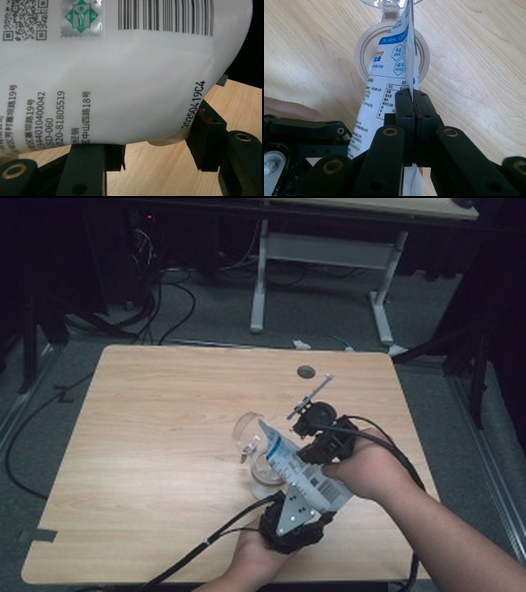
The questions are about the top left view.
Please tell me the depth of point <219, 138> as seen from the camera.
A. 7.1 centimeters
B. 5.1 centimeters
A
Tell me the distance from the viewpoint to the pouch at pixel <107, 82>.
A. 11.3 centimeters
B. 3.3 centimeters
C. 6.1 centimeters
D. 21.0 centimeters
C
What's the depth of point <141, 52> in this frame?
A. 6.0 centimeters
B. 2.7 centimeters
A
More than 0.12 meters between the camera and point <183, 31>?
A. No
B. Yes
A
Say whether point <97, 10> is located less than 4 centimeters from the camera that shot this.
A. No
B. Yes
A
